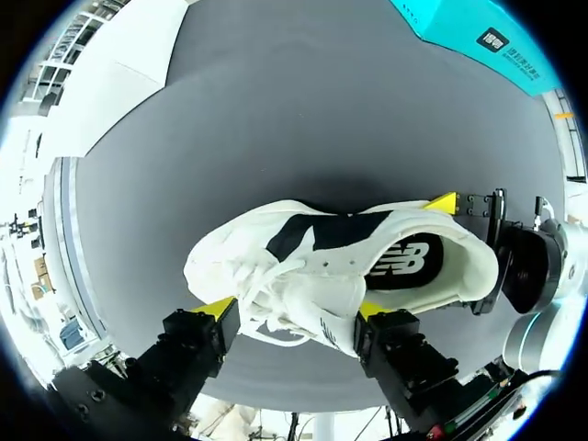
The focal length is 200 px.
Query: Is the spot at (204, 291) set back farther from the camera than the spot at (147, 309)?
Result: No
Query: I'd like the distance from the camera to the spot at (361, 242). [mm]
Result: 116
Query: Which is closer: the spot at (155, 305), the spot at (285, 163)?
Result: spot at (285, 163)
Query: Please tell me the depth of the spot at (336, 263) as seen from the camera. [mm]
Result: 104
